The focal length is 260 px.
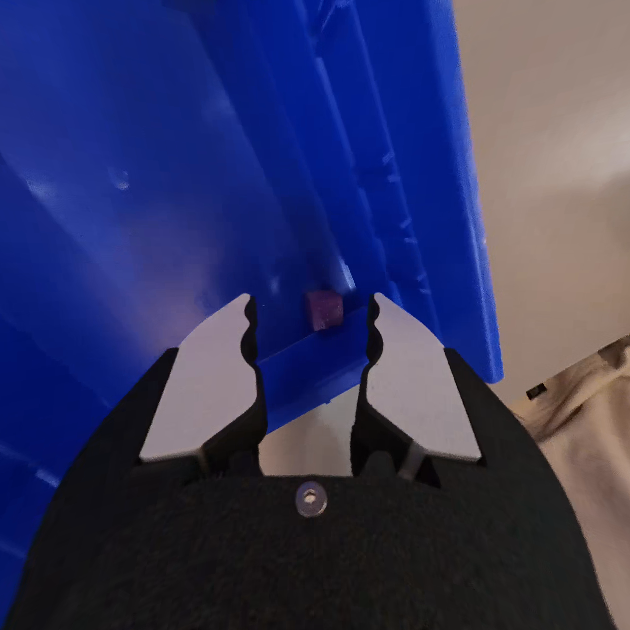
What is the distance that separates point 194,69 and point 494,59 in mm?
169

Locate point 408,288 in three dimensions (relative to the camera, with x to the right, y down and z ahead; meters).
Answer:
(0.044, -0.012, 0.124)

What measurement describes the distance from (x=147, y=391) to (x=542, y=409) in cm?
52.5

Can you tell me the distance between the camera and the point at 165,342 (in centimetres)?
16.9

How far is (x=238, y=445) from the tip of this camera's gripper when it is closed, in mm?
88

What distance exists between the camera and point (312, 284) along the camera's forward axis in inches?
7.02

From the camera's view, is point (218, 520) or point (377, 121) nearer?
point (218, 520)

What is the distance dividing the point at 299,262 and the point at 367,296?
0.050m

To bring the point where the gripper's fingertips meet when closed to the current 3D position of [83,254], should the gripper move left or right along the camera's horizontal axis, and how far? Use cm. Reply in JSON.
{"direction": "left", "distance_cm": 12.2}

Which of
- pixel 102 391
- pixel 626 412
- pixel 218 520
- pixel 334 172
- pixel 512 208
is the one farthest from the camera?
pixel 626 412

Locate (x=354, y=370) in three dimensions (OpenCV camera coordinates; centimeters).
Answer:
(2.3, 3.2, 15.3)

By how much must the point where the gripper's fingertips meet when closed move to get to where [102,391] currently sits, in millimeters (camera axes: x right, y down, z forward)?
(-136, 59, 27)

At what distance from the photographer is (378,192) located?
0.105 m

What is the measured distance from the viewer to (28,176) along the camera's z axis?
0.125 m

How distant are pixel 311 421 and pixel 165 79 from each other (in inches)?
9.24

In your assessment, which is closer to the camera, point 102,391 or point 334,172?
point 334,172

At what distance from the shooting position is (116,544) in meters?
0.043

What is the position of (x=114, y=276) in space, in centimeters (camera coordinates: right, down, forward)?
(-11.3, -2.1, 14.9)

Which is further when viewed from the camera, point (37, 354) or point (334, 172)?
point (37, 354)

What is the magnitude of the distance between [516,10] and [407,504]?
250 millimetres

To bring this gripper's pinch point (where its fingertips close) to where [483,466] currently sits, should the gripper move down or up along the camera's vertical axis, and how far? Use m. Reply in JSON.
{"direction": "down", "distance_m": 0.043}

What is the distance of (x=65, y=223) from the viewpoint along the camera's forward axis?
135 millimetres

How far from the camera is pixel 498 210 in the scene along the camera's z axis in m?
0.193

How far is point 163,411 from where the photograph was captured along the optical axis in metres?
0.069

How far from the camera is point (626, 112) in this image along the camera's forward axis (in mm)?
188

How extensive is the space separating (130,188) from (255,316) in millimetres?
96

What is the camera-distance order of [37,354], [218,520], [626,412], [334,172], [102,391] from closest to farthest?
[218,520], [334,172], [37,354], [102,391], [626,412]
